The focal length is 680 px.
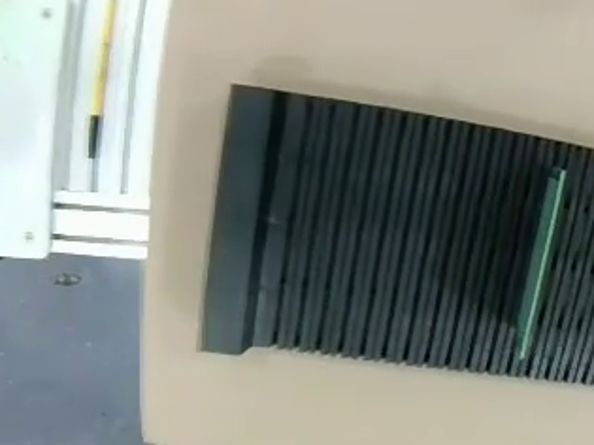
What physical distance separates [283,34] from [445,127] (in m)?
0.130

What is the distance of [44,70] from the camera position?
23.34 inches

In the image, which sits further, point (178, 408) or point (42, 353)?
point (42, 353)

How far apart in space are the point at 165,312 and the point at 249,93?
17.7 centimetres

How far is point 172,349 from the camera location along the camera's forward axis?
50.1 cm

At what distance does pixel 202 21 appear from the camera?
46.3cm

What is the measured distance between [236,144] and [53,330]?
1.166m

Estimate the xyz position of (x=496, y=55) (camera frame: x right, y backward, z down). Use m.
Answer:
(0.139, -0.459, -0.122)

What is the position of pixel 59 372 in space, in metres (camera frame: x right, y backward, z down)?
(-0.550, -1.453, 0.324)

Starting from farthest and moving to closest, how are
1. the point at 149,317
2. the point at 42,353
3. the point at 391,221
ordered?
the point at 42,353 > the point at 149,317 > the point at 391,221

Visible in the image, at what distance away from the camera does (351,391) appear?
501mm

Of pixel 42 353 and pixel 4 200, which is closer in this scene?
pixel 4 200

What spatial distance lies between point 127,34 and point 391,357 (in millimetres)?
371

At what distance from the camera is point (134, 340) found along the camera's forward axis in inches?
56.70

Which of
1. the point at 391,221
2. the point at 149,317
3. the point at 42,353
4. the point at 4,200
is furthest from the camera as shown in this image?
the point at 42,353

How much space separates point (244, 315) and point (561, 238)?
9.06 inches

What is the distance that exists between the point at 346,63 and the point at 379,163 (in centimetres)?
7.6

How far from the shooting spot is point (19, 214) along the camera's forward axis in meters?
0.607

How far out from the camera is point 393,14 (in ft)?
1.501

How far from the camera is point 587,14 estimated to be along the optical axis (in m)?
0.450

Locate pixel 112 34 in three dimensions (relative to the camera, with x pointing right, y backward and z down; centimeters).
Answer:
(-17.3, -59.4, -17.3)

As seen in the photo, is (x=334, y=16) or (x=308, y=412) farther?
(x=308, y=412)

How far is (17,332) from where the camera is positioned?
1442 mm
